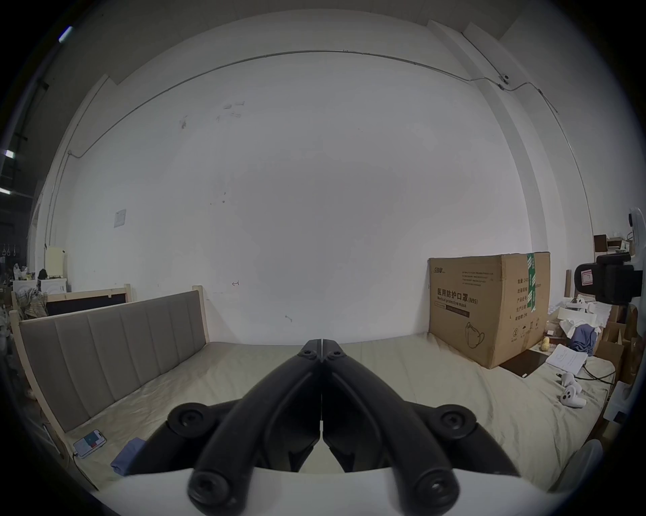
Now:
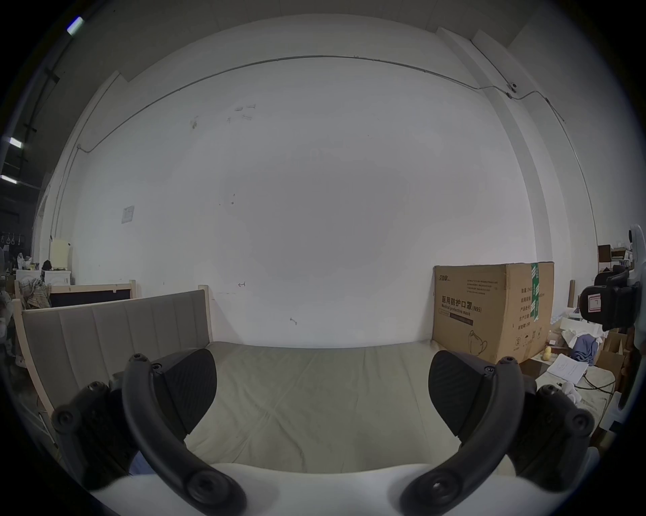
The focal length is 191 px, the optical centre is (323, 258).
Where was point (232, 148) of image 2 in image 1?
[221, 147]
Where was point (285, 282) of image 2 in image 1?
[279, 280]
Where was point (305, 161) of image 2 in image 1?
[295, 157]
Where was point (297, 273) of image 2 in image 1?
[290, 270]
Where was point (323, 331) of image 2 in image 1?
[318, 327]
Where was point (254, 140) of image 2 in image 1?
[243, 138]
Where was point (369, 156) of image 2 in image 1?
[360, 149]
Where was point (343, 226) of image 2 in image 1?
[335, 221]
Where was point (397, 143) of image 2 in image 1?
[388, 136]
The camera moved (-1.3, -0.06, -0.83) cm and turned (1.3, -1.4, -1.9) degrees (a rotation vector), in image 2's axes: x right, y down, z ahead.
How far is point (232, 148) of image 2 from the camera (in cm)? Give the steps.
In image 1: (221, 147)
Lens distortion: too large to triangulate
Depth by eye ≈ 119.3 cm
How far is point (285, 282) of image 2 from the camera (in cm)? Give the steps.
In image 1: (279, 280)
Lens distortion: small
Without the rotation = (279, 280) rotated by (-1.3, 1.4, 1.9) degrees = (283, 283)
Disparity in x = 283 − 285 = -2 px, too small to triangulate
Depth by eye ≈ 114.2 cm
